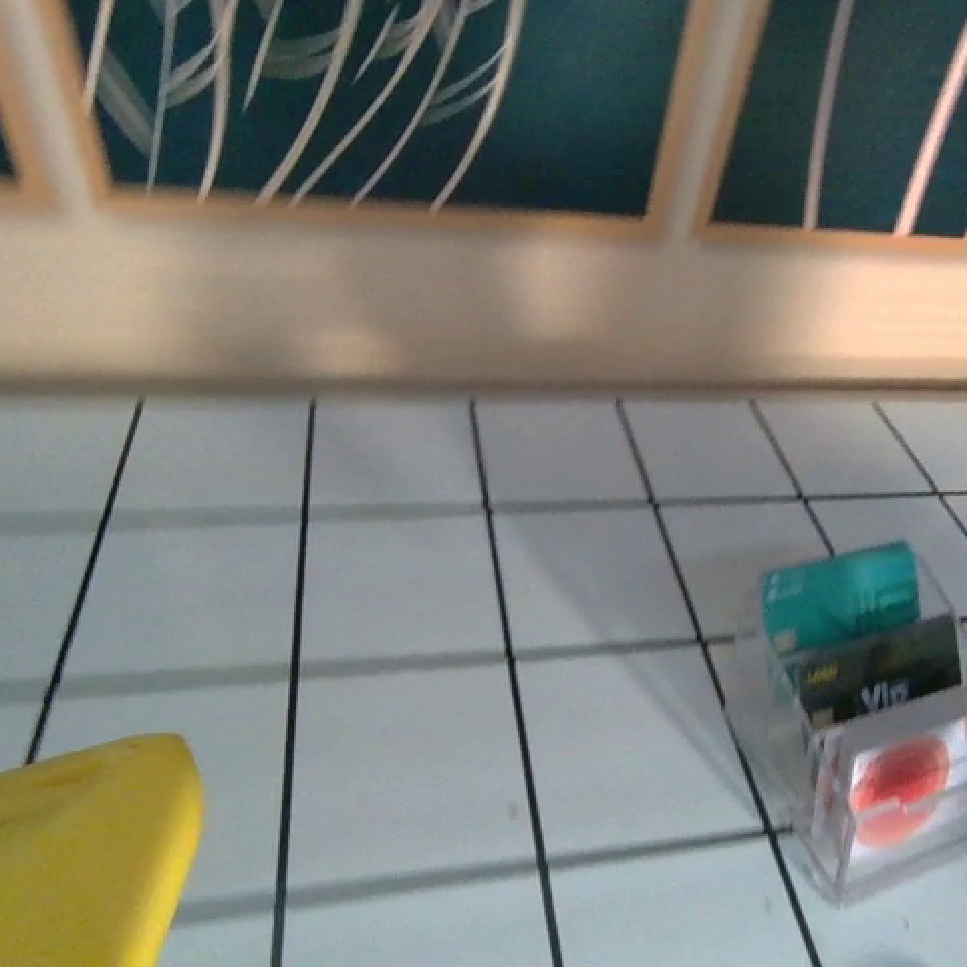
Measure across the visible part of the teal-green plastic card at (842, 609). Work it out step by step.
Actual size ~ 3.8 cm
Edges: (831, 559), (849, 639)
Size in the image = sqrt((849 - 831)**2 + (639 - 559)**2) = 82 px
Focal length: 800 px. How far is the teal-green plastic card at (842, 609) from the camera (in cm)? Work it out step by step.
Depth = focal length * actual size / size in the image = 800 * 3.8 / 82 = 37.1 cm
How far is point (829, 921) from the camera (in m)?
0.32
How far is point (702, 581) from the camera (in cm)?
44.1
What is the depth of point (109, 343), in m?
0.48
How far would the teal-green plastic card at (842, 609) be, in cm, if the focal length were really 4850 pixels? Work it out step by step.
Depth = focal length * actual size / size in the image = 4850 * 3.8 / 82 = 224.8 cm
